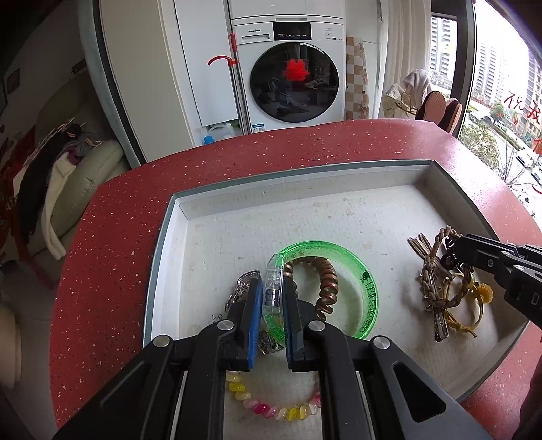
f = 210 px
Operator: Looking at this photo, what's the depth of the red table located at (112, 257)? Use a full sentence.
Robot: The distance between the lens and the red table located at (112, 257) is 7.2 inches.
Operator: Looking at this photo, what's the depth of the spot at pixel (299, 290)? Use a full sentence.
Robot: The distance between the lens and the spot at pixel (299, 290) is 5.5 inches.
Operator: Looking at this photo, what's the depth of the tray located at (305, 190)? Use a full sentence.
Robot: The distance between the lens and the tray located at (305, 190) is 7.6 inches.
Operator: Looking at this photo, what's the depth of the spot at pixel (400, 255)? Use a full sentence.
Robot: The distance between the lens and the spot at pixel (400, 255) is 5.9 inches.
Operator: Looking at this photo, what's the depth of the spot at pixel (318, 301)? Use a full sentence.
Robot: The distance between the lens and the spot at pixel (318, 301) is 4.9 inches.
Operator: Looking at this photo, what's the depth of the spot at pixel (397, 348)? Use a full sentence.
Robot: The distance between the lens and the spot at pixel (397, 348) is 2.3 inches.
